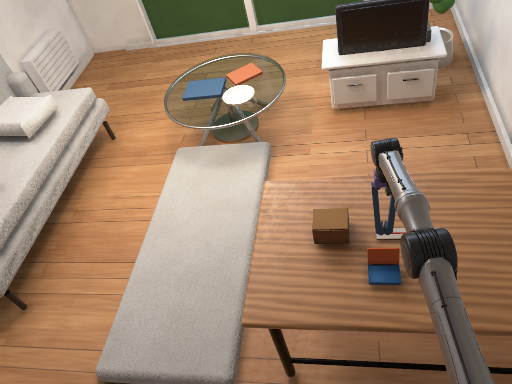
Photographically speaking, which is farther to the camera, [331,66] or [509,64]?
[331,66]

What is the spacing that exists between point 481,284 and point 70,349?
2393mm

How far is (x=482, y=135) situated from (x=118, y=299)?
2.91m

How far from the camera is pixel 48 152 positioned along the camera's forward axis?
3.25 m

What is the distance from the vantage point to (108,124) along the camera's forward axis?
161.65 inches

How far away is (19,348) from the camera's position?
111.17 inches

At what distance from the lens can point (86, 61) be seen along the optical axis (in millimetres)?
5486

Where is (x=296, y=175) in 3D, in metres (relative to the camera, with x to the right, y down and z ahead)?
(0.317, -0.129, 3.396)

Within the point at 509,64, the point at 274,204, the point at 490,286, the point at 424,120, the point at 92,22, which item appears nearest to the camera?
the point at 490,286

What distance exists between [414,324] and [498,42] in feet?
8.54

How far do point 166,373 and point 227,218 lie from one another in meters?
1.12

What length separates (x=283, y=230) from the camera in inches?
82.83

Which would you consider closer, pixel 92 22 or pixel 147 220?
pixel 147 220

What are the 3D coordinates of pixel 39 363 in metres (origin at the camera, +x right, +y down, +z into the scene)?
(-1.359, 1.076, 2.719)

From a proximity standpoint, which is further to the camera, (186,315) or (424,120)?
(424,120)

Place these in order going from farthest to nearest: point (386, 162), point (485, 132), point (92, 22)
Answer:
point (92, 22) > point (485, 132) > point (386, 162)

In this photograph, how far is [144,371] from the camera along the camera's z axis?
8.051ft

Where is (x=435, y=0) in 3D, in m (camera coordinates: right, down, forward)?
(1.501, -1.601, 3.623)

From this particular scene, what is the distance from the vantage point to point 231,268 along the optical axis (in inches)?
110.78

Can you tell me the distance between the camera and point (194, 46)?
5.25 metres

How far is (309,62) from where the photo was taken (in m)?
4.48

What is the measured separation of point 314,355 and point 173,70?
365.1 centimetres

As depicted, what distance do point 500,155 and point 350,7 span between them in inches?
60.83
